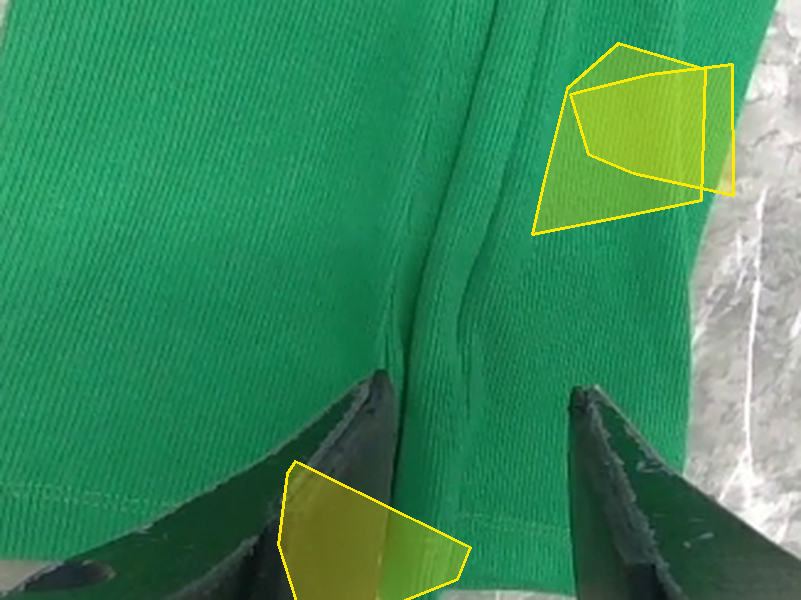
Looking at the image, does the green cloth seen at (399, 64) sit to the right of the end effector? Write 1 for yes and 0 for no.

0

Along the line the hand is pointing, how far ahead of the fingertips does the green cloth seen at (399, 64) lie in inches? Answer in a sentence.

For the fingertips to be even with the green cloth seen at (399, 64), the arm must advance 4.0 inches.

